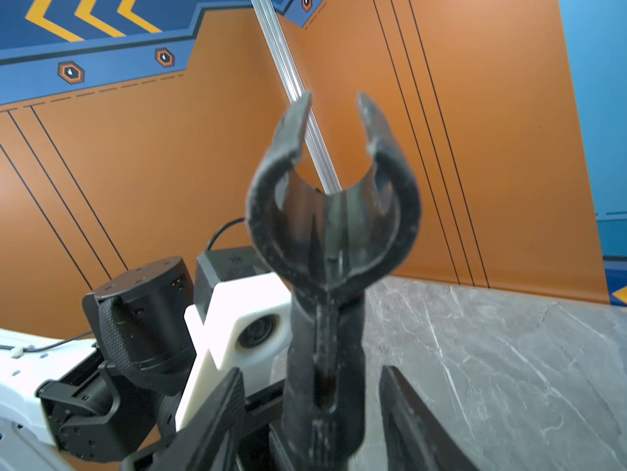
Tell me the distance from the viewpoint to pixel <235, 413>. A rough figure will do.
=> roughly 9cm
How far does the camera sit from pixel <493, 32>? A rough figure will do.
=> roughly 44cm
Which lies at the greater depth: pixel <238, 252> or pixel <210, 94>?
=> pixel <210, 94>
